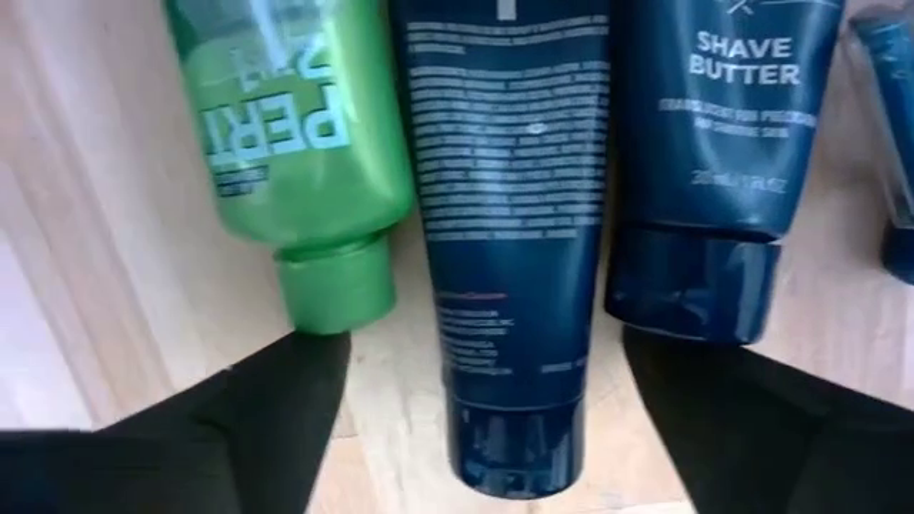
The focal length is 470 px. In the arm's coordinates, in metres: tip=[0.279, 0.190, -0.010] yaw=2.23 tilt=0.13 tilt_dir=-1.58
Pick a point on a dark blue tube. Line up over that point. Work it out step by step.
Dark blue tube: at (503, 214)
Where the gripper would land: (498, 334)
Offset right in the image ≈ 0.000 m
Offset up in the image ≈ 0.033 m
Image right, in the arm's axes = (cos(yaw), sin(yaw)) = (cos(2.23), sin(2.23)) = (-0.612, 0.790)
Image up, in the arm's axes = (-sin(yaw), cos(yaw)) = (-0.790, -0.612)
Move = offset right × image right + offset up × image up = 0.000 × (-0.612, 0.790) + 0.033 × (-0.790, -0.612) = (-0.026, -0.020) m
New position = tip + move = (0.279, 0.190) + (-0.026, -0.020) = (0.253, 0.170) m
Length of the move = √((-0.026)² + (-0.020)²) = 0.033 m
Lined up before the move (within 0.02 m)? 0.033 ≥ 0.02, so no
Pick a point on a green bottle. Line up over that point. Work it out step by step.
Green bottle: at (287, 143)
Where the gripper would land: (498, 334)
Offset right in the image ≈ -0.036 m
Offset up in the image ≈ 0.044 m
Image right, in the arm's axes = (cos(yaw), sin(yaw)) = (cos(2.23), sin(2.23)) = (-0.612, 0.790)
Image up, in the arm's axes = (-sin(yaw), cos(yaw)) = (-0.790, -0.612)
Move = offset right × image right + offset up × image up = -0.036 × (-0.612, 0.790) + 0.044 × (-0.790, -0.612) = (-0.013, -0.055) m
New position = tip + move = (0.279, 0.190) + (-0.013, -0.055) = (0.266, 0.135) m
Length of the move = √((-0.013)² + (-0.055)²) = 0.057 m
Lined up before the move (within 0.02 m)? 0.057 ≥ 0.02, so no
